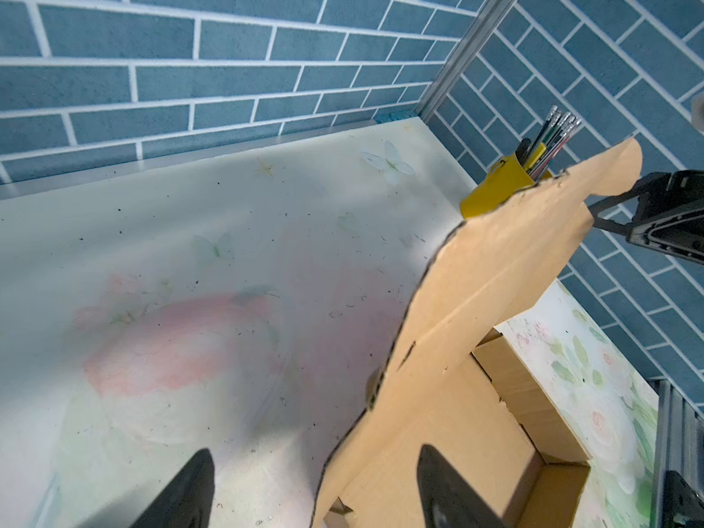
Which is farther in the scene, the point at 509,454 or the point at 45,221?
the point at 509,454

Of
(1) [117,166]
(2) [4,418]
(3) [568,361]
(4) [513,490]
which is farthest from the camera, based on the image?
(3) [568,361]

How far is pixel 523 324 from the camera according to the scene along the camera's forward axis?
1.729ft

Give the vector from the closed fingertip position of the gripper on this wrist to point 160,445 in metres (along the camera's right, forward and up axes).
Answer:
(-0.138, 0.117, -0.075)

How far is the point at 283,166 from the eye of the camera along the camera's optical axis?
43.2 centimetres

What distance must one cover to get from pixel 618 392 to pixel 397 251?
1.537ft

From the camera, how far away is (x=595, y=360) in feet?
1.910

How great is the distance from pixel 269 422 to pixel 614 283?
738 millimetres

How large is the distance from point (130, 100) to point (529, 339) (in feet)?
2.045

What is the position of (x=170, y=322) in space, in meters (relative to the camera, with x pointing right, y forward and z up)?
(-0.170, 0.253, -0.051)

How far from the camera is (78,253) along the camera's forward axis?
24.2cm

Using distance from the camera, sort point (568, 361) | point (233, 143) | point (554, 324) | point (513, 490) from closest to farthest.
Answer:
point (513, 490) < point (233, 143) < point (568, 361) < point (554, 324)

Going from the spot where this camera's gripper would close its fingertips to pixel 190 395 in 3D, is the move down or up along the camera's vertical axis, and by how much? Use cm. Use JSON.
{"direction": "down", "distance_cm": 4.8}

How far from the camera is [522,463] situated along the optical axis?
14.96 inches

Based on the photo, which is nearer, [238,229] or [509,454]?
[238,229]

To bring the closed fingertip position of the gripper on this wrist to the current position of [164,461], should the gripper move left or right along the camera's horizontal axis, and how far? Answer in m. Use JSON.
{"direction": "left", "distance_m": 0.133}

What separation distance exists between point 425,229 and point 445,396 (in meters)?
0.259

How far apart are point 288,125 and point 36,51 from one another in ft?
1.043

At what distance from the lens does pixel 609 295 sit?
0.685m

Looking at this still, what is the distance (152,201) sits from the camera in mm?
303

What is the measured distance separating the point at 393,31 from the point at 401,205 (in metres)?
0.247

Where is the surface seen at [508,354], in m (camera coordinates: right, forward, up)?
(0.190, 0.389, -0.107)

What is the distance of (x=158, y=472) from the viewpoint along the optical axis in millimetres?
197

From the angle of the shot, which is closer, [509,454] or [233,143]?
[509,454]

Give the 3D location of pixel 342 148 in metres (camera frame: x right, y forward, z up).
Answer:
(-0.021, 0.526, 0.182)

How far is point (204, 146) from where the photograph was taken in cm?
40.1

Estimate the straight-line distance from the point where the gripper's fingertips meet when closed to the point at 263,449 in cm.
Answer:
19.1
